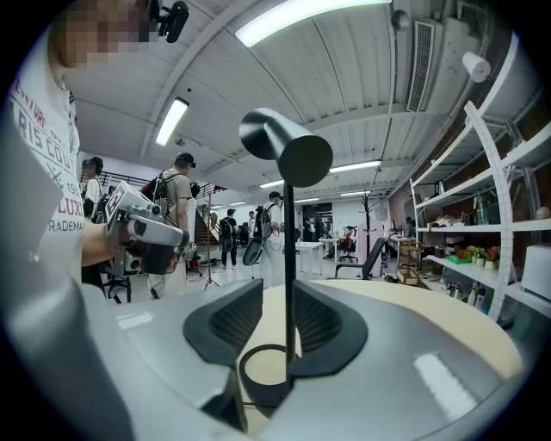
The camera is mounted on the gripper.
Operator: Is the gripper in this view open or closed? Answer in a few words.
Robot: It is open.
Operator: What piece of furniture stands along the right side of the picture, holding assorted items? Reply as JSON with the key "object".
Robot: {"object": "white shelving unit"}
Operator: between the stem at <290, 249> and the spot at <206, 151> which is further from camera
Robot: The spot at <206, 151>
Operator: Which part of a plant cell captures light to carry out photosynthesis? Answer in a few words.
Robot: The chloroplast
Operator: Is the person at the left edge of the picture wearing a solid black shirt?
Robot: No, the shirt is white with printed lettering.
Operator: Give the depth of the spot at <207, 143> relative to the camera.
Robot: Approximately 241 centimetres
